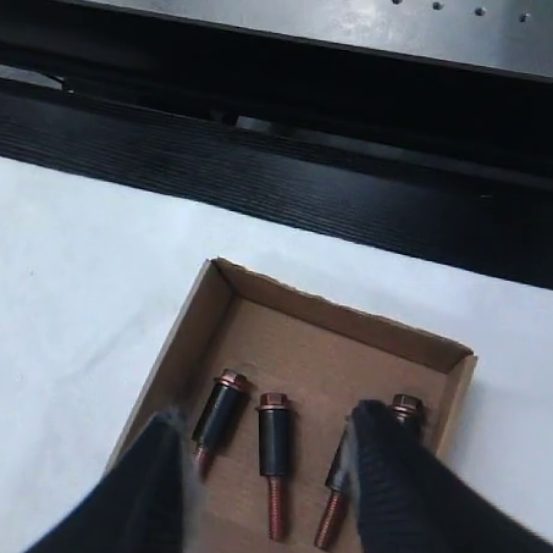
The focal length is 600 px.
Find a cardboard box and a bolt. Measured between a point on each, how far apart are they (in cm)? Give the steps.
Cardboard box: pixel (316, 350), depth: about 37.6 cm
Bolt: pixel (274, 408), depth: about 35.5 cm
Difference in the image plane: about 4.1 cm
Depth difference = 37.6 - 35.5 = 2.1 cm
Total distance = sqrt(difference in the image plane^2 + depth difference^2) = sqrt(4.1^2 + 2.1^2) = 4.6 cm
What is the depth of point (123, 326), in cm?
40.9
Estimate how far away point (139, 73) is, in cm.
48.2
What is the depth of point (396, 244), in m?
0.402
